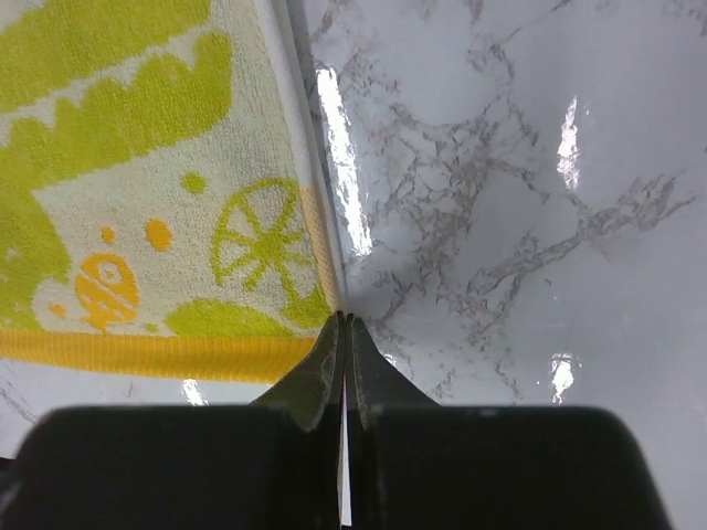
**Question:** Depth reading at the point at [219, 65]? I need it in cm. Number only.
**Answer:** 12.2

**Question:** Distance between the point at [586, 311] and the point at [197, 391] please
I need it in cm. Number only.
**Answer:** 16.7

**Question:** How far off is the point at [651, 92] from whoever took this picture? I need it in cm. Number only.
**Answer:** 9.7

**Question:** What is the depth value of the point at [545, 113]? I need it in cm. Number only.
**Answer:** 10.6

